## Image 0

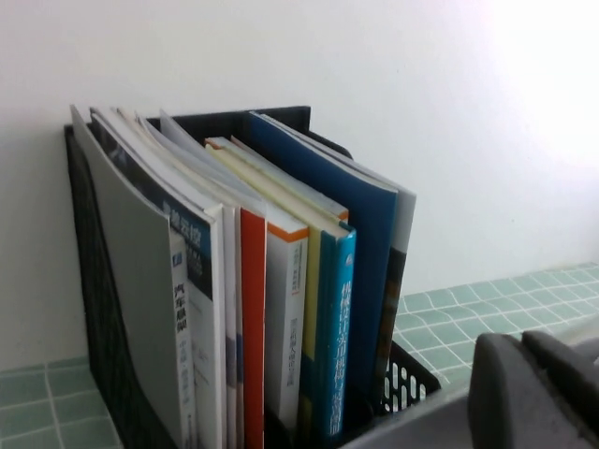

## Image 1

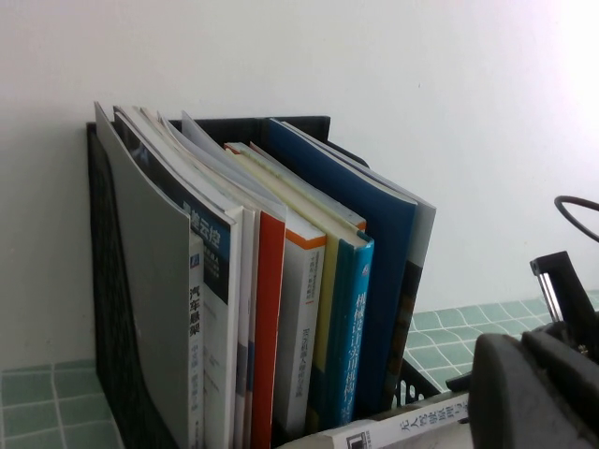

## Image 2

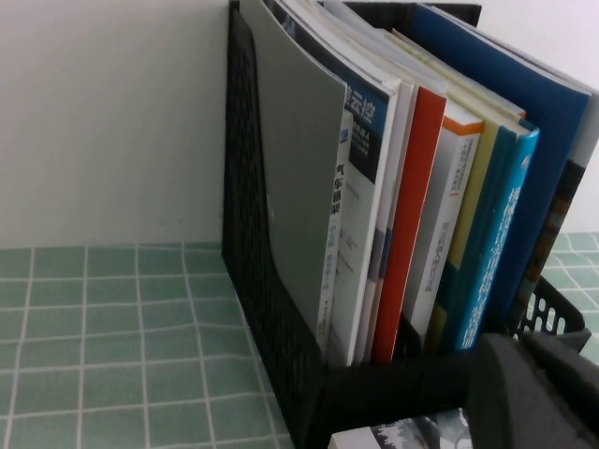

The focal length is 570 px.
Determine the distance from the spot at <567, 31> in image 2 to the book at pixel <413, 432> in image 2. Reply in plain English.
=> Roughly 18.2 inches in a straight line.
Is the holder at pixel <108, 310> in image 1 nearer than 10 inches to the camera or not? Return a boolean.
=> False
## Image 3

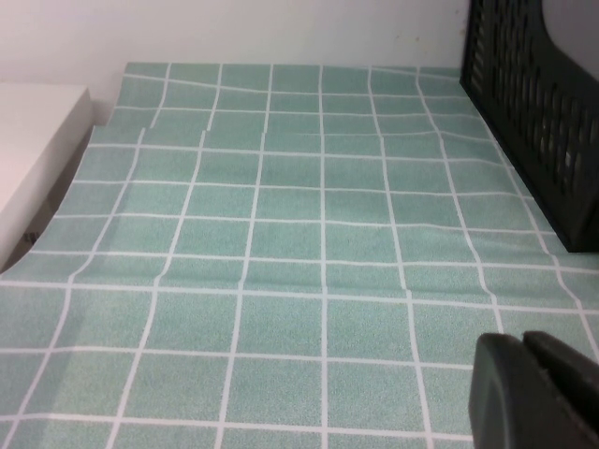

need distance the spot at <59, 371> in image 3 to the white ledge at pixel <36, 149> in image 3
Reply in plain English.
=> The distance is about 9.1 inches.
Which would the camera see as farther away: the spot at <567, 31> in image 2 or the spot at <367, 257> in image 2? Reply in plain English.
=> The spot at <567, 31> in image 2, it's more distant.
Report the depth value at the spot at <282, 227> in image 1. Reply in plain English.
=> 13.0 inches from the camera.
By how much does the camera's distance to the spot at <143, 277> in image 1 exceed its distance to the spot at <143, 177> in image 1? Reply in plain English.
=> Roughly 2.4 inches.
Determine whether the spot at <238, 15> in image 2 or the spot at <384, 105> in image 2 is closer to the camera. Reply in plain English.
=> The spot at <384, 105> in image 2 is closer to the camera.
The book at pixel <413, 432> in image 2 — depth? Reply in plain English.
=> Somewhere near 16.5 inches.
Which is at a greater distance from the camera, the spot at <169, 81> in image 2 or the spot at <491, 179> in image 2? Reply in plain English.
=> The spot at <169, 81> in image 2, by depth.
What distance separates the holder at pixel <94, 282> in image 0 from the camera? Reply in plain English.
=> The depth is 20.6 inches.
